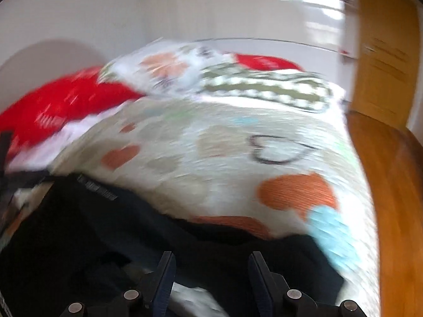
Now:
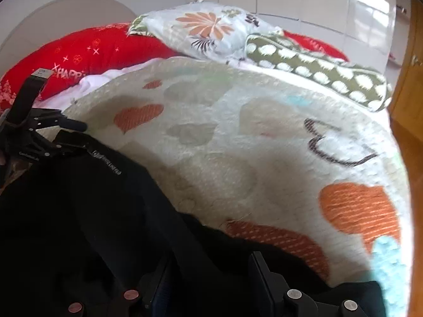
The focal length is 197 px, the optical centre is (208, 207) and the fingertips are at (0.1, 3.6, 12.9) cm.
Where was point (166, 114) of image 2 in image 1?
[143, 152]
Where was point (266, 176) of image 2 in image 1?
[219, 184]
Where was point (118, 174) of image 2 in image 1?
[112, 199]
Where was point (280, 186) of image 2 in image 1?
[229, 189]
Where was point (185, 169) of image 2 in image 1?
[162, 190]
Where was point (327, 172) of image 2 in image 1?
[267, 172]
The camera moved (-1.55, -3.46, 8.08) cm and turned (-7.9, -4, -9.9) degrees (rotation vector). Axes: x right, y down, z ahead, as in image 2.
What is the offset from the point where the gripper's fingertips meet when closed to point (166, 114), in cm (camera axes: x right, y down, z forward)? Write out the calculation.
Match in image 1: (143, 152)
Lens distortion: too large to triangulate
Depth ≈ 27.9 cm
Right of the camera ≈ -6.5 cm
Down from the camera ≈ -14.7 cm
Offset = (right, down, depth) − fingertips = (-6.5, -14.7, 27.9) − (0.1, 3.6, 12.9) = (-6.6, -18.3, 15.0) cm
Between the fingers? no
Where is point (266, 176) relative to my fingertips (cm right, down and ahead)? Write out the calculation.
Match in image 1: (219, 184)
Lens distortion: too large to triangulate
Depth ≈ 18.9 cm
Right of the camera ≈ 5.8 cm
Down from the camera ≈ -3.1 cm
Offset = (right, down, depth) − fingertips = (5.8, -3.1, 18.9) − (0.1, 3.6, 12.9) = (5.7, -6.7, 6.0) cm
Between the fingers? no
